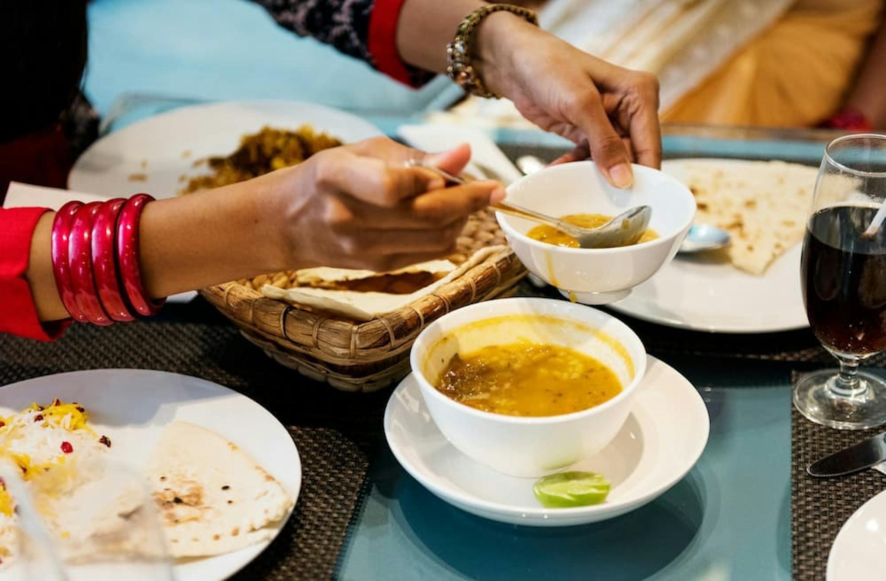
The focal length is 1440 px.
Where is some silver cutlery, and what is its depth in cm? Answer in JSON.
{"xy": [583, 235], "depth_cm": 83.9}
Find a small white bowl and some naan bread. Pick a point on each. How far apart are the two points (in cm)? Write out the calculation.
Small white bowl: at (524, 430), depth ~ 72.7 cm
Naan bread: at (367, 299), depth ~ 88.3 cm
Offset across the image ~ 10.8 cm
Depth offset = 88.3 - 72.7 = 15.6 cm
Straight-line distance = sqrt(offset across the image**2 + depth offset**2) = sqrt(10.8**2 + 15.6**2) = 19.0 cm
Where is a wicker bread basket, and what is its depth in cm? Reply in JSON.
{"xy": [367, 338], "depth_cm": 80.9}
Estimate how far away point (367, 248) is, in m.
0.746
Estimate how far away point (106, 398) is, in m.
0.839
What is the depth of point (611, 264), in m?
0.799
